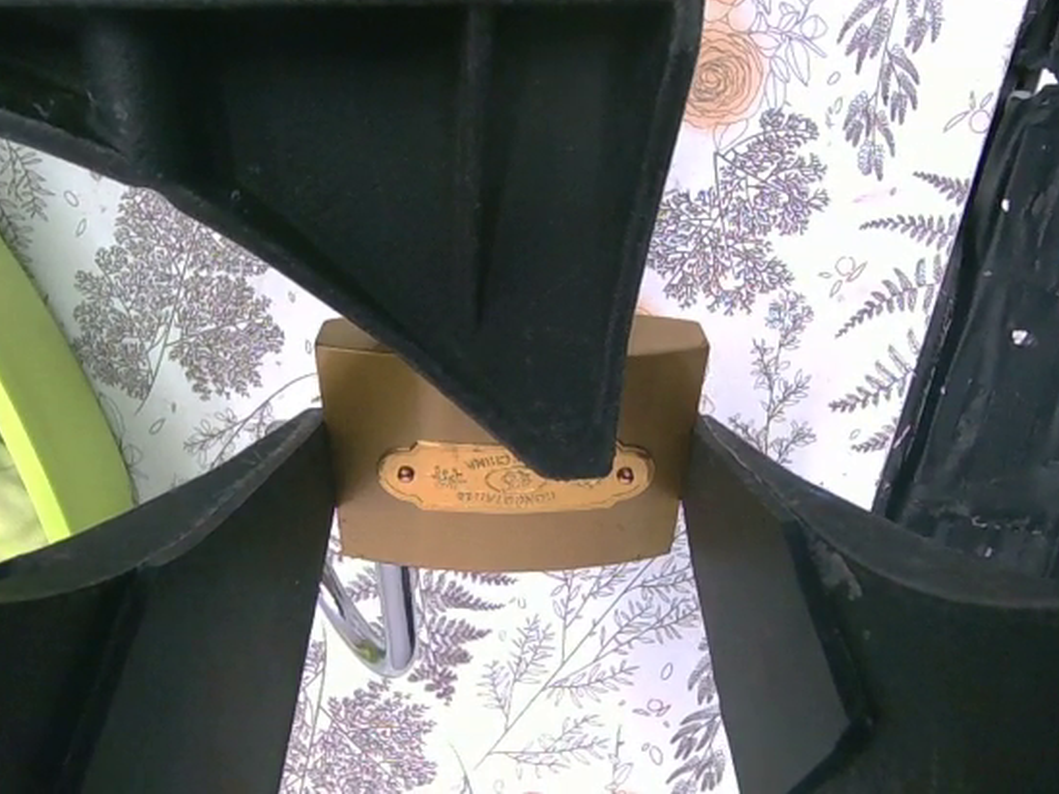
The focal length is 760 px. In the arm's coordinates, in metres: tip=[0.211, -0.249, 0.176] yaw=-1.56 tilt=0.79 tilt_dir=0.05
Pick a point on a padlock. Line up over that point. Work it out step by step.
Padlock: pixel (435, 495)
Spot straight below the gripper: (509, 428)
Gap right in the picture ≈ -0.013 m
Gap up in the picture ≈ -0.009 m
Picture right, in the arm's axes = (cos(yaw), sin(yaw)) = (cos(-1.56), sin(-1.56)) = (0.011, -1.000)
Picture up, in the arm's axes = (-sin(yaw), cos(yaw)) = (1.000, 0.011)
Move = gap right · picture right + gap up · picture up = -0.013 · (0.011, -1.000) + (-0.009) · (1.000, 0.011) = (-0.009, 0.013) m
Goal = tip + move = (0.211, -0.249) + (-0.009, 0.013) = (0.202, -0.236) m
Distance to move = √((-0.009)² + 0.013²) = 0.016 m
Lined up already (within 0.02 m)? 0.016 < 0.02, so yes
